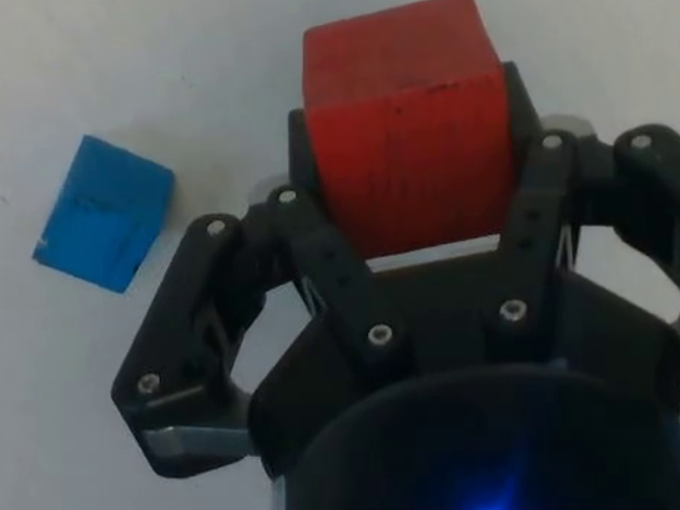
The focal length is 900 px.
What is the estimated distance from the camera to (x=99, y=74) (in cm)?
42.9

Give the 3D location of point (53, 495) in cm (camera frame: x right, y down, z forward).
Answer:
(-20.8, 17.6, 65.1)

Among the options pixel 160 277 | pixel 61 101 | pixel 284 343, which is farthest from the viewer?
pixel 284 343

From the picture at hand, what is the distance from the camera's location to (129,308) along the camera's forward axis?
20.86 inches

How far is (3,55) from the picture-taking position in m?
0.421

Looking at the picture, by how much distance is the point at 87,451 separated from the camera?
61.8 centimetres

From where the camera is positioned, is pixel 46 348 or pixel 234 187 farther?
pixel 46 348

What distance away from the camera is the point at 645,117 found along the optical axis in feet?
1.479

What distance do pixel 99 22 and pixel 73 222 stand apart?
3.69 inches

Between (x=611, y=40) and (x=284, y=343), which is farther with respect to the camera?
(x=284, y=343)

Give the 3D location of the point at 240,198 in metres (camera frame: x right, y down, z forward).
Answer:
(-0.053, -0.030, 0.478)

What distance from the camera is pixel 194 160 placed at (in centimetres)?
46.2

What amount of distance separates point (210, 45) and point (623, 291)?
10.84 inches

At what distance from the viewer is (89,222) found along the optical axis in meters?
0.423

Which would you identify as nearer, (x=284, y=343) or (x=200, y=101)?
(x=200, y=101)

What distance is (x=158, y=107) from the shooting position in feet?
1.446

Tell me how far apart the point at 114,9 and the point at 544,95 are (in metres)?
0.207

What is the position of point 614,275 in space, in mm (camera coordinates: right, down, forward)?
(155, 12, 519)

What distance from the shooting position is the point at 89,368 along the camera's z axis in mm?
563

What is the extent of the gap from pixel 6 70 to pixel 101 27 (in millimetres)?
54

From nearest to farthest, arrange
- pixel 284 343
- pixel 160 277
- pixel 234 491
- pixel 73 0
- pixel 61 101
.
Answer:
pixel 73 0
pixel 61 101
pixel 160 277
pixel 284 343
pixel 234 491

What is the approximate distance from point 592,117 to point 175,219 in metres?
0.222

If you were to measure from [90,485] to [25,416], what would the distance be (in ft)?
0.273
